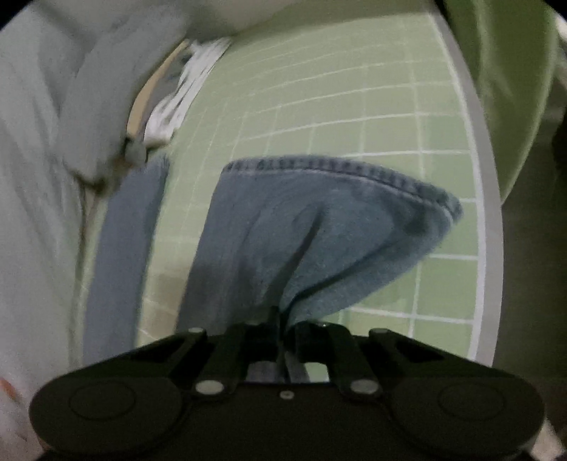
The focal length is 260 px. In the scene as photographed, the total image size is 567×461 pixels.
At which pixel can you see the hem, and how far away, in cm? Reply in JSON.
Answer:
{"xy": [337, 170], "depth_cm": 18.7}

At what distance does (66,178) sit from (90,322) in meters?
0.30

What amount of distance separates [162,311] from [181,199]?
13.0cm

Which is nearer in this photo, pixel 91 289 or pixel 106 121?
pixel 106 121

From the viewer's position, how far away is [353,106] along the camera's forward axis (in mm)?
208

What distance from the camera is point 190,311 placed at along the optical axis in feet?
0.74

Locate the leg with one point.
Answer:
(312, 241)

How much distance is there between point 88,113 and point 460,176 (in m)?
0.48

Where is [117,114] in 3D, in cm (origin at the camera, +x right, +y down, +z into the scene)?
(-25.5, -19.5, 29.5)

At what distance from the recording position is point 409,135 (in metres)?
0.17

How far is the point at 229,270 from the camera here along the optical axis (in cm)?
21.3

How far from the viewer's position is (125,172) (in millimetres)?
423

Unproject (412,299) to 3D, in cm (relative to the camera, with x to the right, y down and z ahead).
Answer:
(7.3, 3.2, 14.3)

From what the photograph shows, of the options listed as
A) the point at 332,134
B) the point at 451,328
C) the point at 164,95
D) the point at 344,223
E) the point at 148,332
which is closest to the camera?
the point at 451,328

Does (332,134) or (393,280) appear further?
(332,134)

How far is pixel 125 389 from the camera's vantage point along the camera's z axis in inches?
1.85

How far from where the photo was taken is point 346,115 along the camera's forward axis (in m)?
0.21

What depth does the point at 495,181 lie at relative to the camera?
5.32 inches

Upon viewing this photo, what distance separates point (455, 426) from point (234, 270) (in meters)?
0.19
